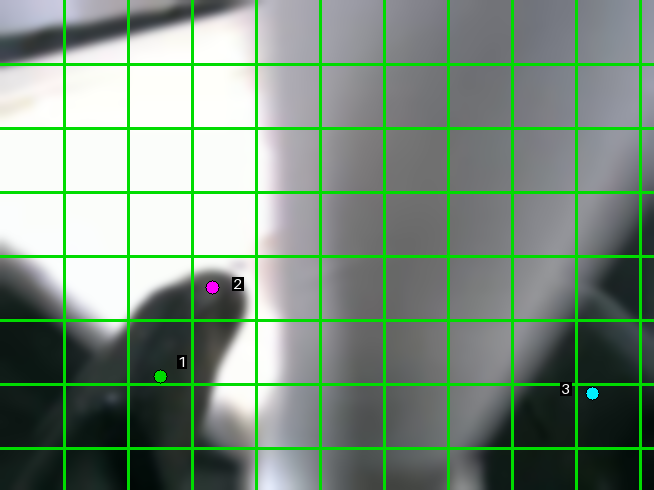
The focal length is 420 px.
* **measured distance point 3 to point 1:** 0.073 m
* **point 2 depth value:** 0.075 m
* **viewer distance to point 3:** 0.068 m
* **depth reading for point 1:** 0.072 m
